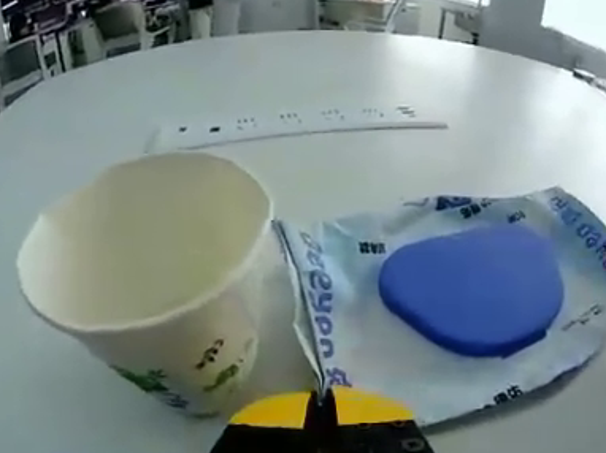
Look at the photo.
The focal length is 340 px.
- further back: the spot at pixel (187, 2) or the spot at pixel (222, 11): spot at pixel (187, 2)
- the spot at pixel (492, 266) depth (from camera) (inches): 6.0
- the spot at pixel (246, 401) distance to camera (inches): 4.7
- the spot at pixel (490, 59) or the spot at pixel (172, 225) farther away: spot at pixel (490, 59)
